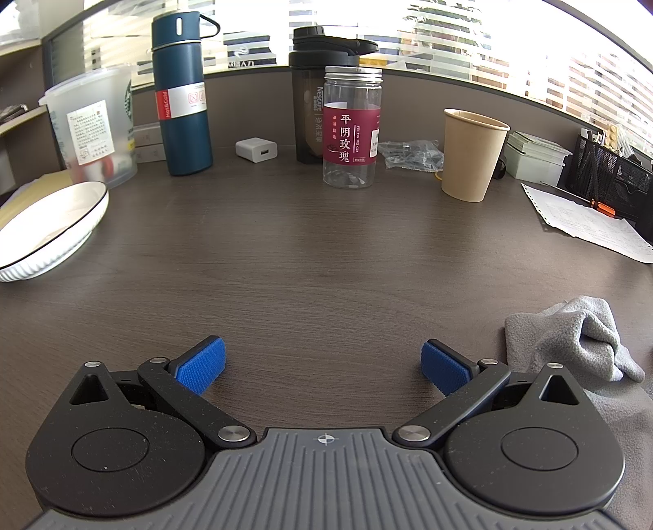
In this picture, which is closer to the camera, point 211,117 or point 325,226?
point 325,226

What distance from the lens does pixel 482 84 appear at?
36.6cm

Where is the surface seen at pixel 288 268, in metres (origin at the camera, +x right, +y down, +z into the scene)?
(-0.026, -0.003, 0.216)

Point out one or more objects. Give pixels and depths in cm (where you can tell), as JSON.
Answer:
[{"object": "crumpled grey towel", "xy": [579, 345], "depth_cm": 11.0}, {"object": "clear jar", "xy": [351, 126]}, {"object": "white bowl", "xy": [49, 228]}, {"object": "paper cup", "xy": [470, 154], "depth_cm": 27.7}, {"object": "blue flask", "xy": [182, 93], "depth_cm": 29.8}]

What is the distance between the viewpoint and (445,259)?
0.226m

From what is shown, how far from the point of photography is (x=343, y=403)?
0.445ft

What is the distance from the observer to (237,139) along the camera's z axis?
449 mm

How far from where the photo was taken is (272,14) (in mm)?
332

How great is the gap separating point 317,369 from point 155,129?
0.462 meters

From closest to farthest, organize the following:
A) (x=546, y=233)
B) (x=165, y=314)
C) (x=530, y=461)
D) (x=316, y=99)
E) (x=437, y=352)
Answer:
(x=530, y=461)
(x=437, y=352)
(x=165, y=314)
(x=546, y=233)
(x=316, y=99)

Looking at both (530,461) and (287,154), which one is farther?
(287,154)

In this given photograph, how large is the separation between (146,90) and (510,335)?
59.4cm

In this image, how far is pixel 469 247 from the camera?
0.788 feet

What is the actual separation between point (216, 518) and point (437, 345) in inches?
4.43

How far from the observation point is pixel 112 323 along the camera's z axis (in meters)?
0.167

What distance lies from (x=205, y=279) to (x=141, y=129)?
376mm

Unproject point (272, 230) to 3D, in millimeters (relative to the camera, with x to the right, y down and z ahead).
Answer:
(-45, -36, 256)

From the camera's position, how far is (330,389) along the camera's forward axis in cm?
14.2
